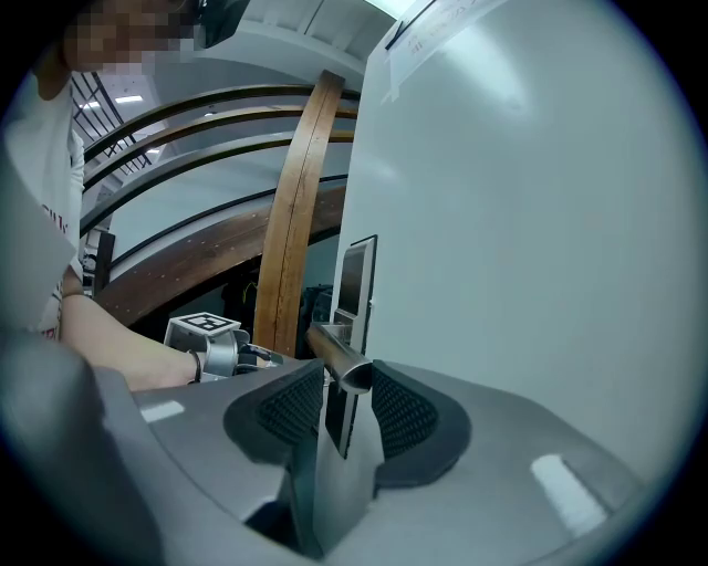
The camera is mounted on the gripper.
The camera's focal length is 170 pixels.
Q: Work out how far the point at (299, 221) is from the camera's viewpoint. [cm]
A: I'd say 60.1 cm.
Q: Who's farther from the camera here, the point at (271, 279) or the point at (274, 166)?
A: My answer is the point at (274, 166).
Q: What is the distance between the camera and the point at (434, 300) (cm)?
A: Around 13.1 cm.
